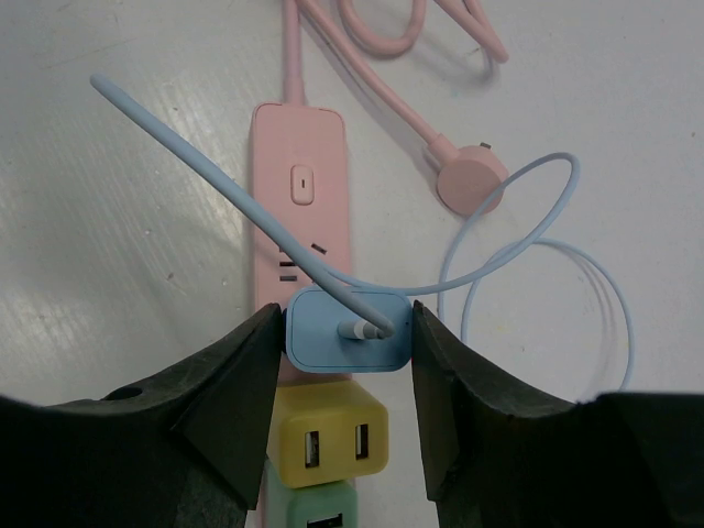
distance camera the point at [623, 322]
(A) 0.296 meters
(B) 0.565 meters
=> (A)
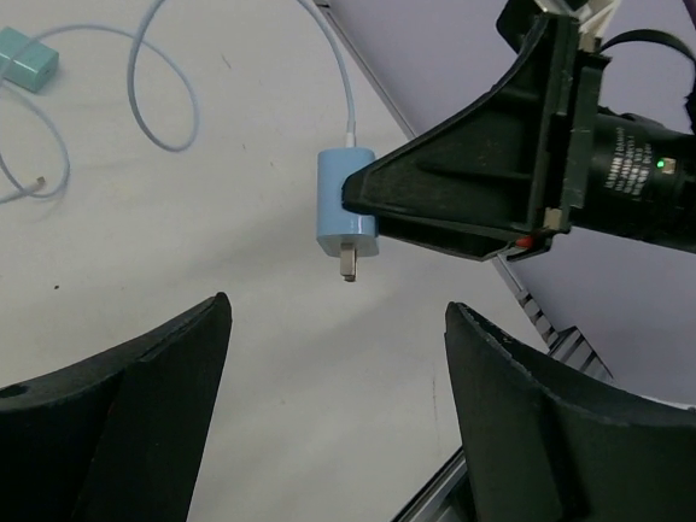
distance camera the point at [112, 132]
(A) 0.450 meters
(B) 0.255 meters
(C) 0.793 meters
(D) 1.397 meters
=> (A)
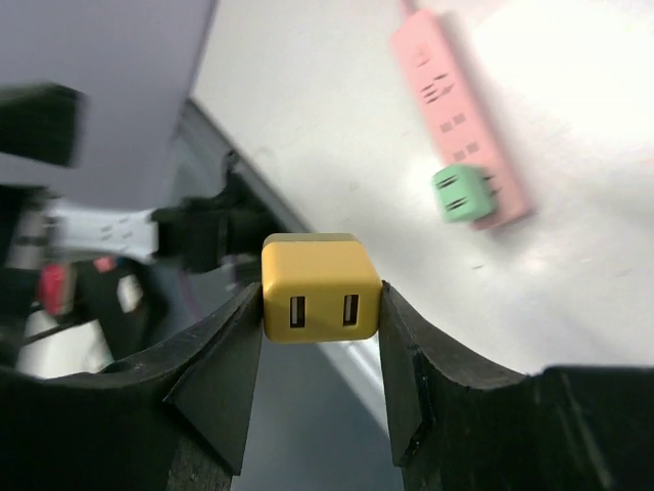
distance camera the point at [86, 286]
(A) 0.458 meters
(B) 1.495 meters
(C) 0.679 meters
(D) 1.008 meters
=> (D)
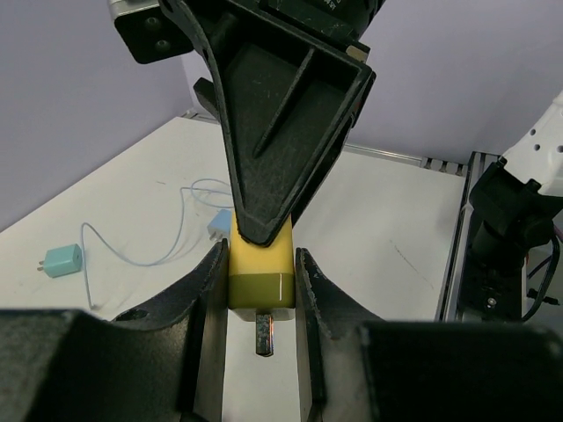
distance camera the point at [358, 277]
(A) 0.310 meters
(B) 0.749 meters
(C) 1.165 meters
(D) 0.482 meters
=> (D)
